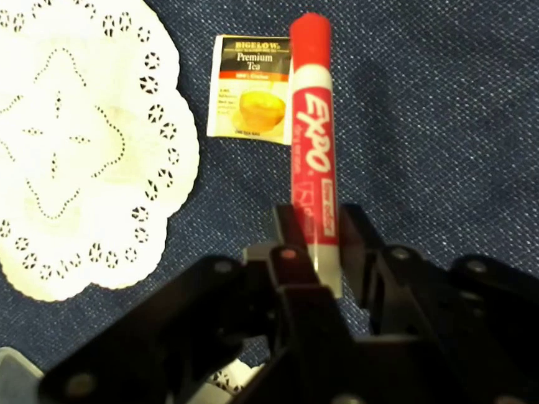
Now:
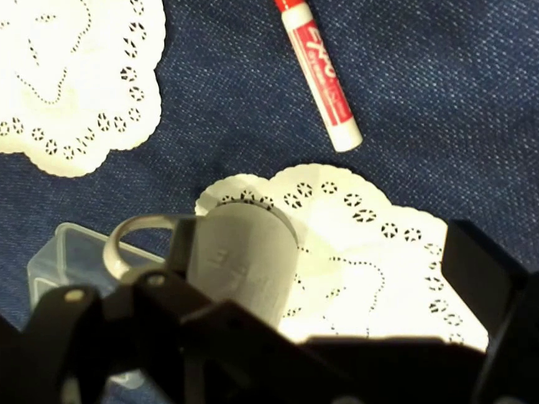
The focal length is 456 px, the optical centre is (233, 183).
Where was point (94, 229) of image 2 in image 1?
[37, 364]
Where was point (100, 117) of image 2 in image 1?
[94, 247]
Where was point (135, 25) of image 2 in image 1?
[164, 172]
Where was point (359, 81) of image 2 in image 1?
hidden
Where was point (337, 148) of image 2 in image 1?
hidden
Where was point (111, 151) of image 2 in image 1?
[91, 284]
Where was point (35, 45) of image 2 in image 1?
[58, 159]
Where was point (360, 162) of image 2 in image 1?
hidden
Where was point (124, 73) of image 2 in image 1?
[136, 211]
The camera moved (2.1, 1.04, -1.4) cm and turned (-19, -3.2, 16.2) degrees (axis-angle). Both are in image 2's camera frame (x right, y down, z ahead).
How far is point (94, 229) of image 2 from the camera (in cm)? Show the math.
Match in image 1: (37, 364)
Lens distortion: small
With the camera's turn undone = (37, 364) rotated by (19, 3.2, -16.2) degrees = (113, 242)
Shift in x = 113 - 94 = 19 px
Pixels from centre = 113 - 233 = -120 px
Depth = (focal length × move right - pixels from centre × move ahead) / shift = (456 × 2.1 - (-120) × (-1.4)) / 19 = (957.6 - 168) / 19 = 789.6 / 19 = 41.6 cm
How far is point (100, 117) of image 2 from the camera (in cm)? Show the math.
Match in image 1: (94, 247)
Lens distortion: small
With the camera's turn undone = (94, 247) rotated by (19, 3.2, -16.2) degrees = (123, 129)
Shift in x = 123 - 100 = 23 px
Pixels from centre = 123 - 233 = -110 px
Depth = (focal length × move right - pixels from centre × move ahead) / shift = (456 × 2.1 - (-110) × (-1.4)) / 23 = (957.6 - 154) / 23 = 803.6 / 23 = 34.9 cm
